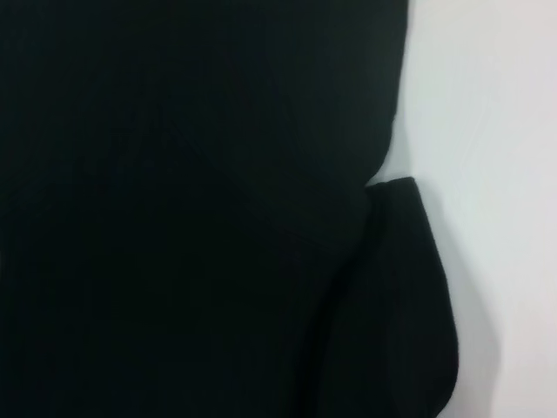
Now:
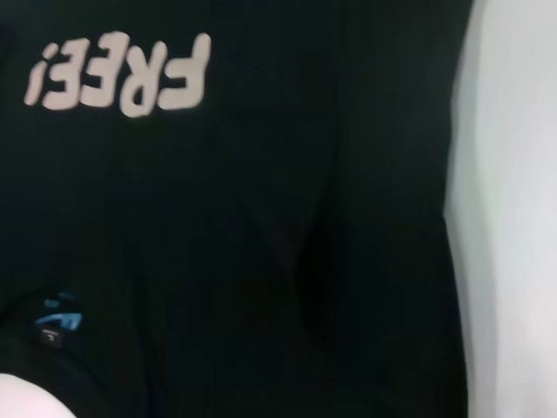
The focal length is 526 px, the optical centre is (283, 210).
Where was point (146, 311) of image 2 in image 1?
out of view
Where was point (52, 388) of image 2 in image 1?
out of view
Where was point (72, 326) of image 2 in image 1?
out of view
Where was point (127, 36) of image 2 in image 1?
out of view
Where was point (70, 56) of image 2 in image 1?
out of view
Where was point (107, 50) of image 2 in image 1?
out of view
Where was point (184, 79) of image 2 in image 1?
out of view
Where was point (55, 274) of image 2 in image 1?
out of view
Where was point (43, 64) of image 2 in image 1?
out of view
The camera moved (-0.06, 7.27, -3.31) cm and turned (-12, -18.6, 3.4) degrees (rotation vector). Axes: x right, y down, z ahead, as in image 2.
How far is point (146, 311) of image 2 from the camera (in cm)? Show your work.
Match in image 1: out of view, so can't triangulate
Depth ≈ 29.9 cm
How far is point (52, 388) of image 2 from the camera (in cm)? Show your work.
Match in image 1: out of view, so can't triangulate
Depth ≈ 32.4 cm
